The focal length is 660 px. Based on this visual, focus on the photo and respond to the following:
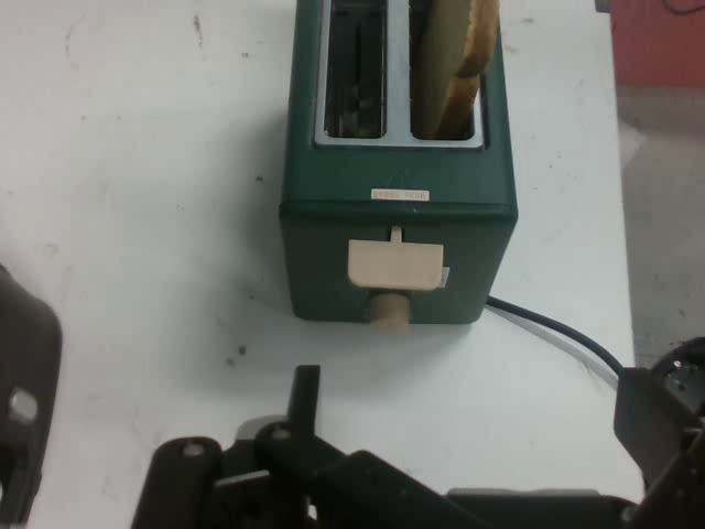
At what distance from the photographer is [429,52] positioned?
16.81 inches

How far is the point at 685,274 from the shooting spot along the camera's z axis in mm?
1139

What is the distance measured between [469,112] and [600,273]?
0.20 m

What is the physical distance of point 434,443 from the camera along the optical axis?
45.2 cm

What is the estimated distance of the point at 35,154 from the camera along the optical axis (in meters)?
0.56

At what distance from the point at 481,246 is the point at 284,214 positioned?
11.2 centimetres

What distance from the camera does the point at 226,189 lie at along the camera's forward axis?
0.55m

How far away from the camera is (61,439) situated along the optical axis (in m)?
0.46

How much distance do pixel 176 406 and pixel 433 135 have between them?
254 mm

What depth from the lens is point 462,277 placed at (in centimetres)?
40.7

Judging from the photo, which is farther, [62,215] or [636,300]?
[636,300]

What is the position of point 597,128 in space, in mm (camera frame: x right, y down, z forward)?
(207, -115, 570)

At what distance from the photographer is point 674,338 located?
108.7cm

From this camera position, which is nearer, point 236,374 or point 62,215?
point 236,374

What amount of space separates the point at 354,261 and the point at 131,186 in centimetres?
27.2

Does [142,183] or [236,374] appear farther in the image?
[142,183]

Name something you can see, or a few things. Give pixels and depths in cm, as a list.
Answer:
- toast (457, 56): 36.4 cm
- toaster (397, 244): 36.0 cm

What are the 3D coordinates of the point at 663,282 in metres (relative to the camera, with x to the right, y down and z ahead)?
(0.523, 0.032, 1.132)
